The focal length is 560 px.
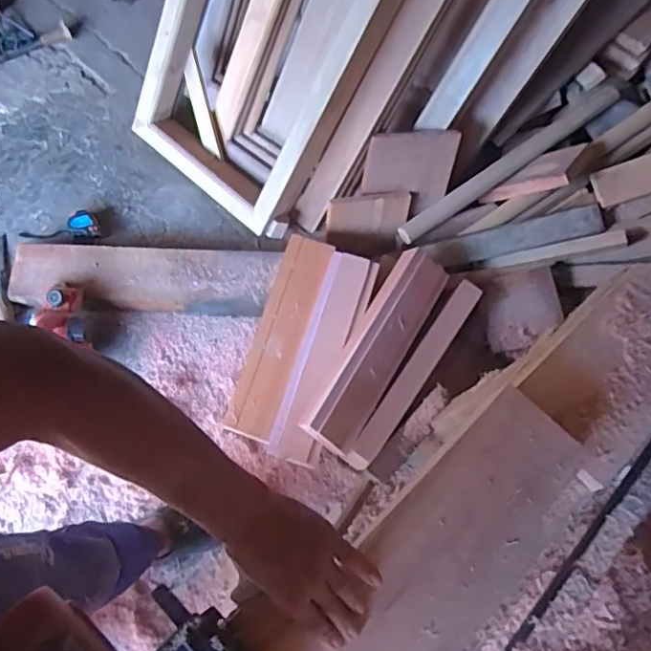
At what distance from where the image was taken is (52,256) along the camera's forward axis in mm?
1286

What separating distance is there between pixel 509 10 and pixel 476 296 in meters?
0.584

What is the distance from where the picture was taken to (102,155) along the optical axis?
1485mm

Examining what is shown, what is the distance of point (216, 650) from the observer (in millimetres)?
492

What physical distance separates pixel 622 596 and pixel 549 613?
1.218ft

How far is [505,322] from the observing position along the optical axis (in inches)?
56.36

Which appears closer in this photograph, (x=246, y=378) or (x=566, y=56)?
(x=246, y=378)

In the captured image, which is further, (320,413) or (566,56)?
(566,56)

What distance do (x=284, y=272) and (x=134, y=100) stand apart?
69.6 cm

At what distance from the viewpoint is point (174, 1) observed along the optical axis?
51.95 inches

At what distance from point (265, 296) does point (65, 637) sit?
1034 mm

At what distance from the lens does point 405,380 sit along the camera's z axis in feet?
4.171

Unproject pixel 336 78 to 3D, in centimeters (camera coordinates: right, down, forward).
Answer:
(1.1, -51.0, 121.0)

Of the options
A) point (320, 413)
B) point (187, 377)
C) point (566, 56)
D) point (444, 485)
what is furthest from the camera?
point (566, 56)

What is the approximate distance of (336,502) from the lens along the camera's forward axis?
4.142 feet

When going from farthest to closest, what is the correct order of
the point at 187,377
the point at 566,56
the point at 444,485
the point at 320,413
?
the point at 566,56 → the point at 187,377 → the point at 320,413 → the point at 444,485

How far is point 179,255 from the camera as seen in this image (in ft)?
4.431

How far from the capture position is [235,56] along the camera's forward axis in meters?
1.418

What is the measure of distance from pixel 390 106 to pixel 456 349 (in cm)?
59.5

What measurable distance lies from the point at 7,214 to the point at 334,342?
3.044 ft

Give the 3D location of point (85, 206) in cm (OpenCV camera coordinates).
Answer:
(-65.4, -32.0, 143.4)

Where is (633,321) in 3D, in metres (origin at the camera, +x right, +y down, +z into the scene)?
(0.369, -0.001, 0.771)

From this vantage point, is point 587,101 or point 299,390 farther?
point 587,101
